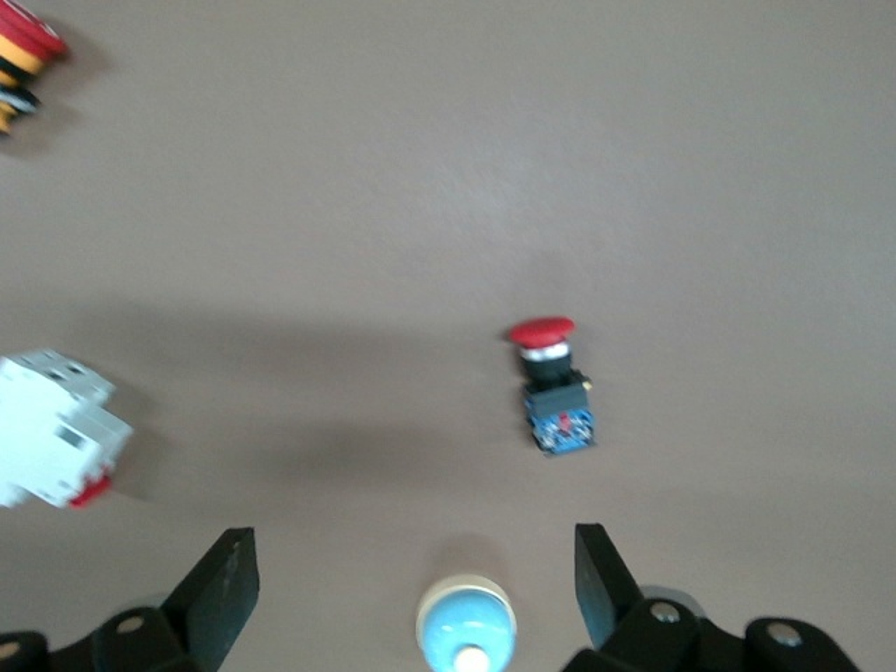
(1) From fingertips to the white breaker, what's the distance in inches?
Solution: 9.5in
